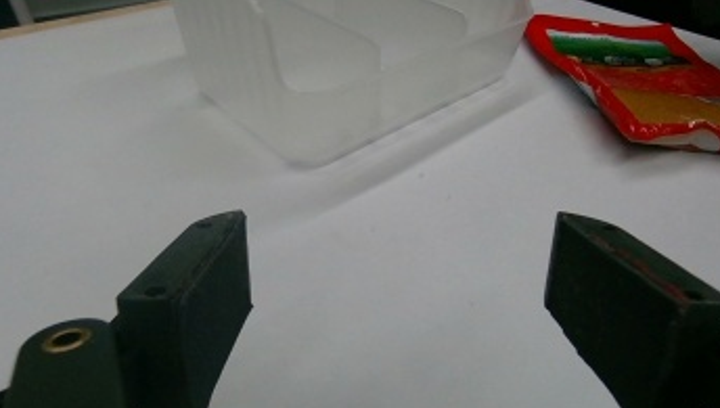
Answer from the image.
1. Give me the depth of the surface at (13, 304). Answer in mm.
185
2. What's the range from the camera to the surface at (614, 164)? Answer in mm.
291
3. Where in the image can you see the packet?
(677, 91)
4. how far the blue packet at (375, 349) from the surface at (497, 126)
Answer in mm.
Not visible
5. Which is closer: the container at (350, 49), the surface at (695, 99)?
container at (350, 49)
